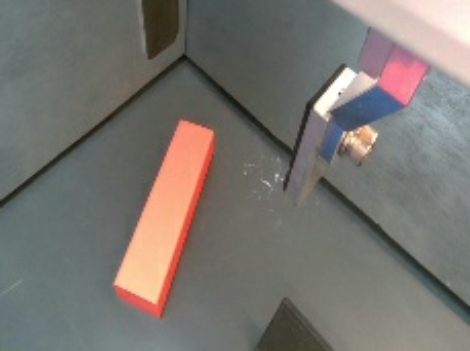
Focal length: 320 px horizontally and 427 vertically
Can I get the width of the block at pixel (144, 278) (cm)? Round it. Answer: around 4 centimetres
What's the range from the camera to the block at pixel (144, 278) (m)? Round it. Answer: around 0.27 metres
